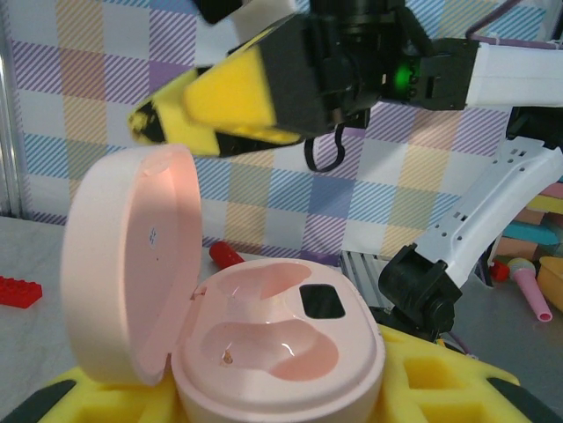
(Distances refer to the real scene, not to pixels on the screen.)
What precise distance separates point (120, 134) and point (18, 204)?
0.29 metres

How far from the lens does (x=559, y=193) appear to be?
697 mm

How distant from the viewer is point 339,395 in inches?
2.01

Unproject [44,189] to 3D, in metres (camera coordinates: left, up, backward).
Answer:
(0.517, 0.050, -0.762)

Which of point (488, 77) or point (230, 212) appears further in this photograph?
point (230, 212)

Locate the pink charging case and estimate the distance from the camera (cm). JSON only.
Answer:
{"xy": [278, 353], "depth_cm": 6.0}

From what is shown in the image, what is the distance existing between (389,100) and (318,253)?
527 millimetres

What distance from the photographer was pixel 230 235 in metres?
0.78

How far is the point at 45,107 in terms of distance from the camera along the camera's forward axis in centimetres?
70.0

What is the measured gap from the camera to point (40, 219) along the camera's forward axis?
0.79 metres

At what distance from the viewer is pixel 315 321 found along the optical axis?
2.50 inches

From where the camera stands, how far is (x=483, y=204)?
15.99 inches

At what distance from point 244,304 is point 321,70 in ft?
0.49

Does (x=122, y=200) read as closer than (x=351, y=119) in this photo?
Yes

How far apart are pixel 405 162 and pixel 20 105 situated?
797 mm

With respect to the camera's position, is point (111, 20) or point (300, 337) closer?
point (300, 337)

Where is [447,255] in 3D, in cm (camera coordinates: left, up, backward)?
(-19.8, -4.9, -39.8)

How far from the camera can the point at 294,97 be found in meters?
0.16
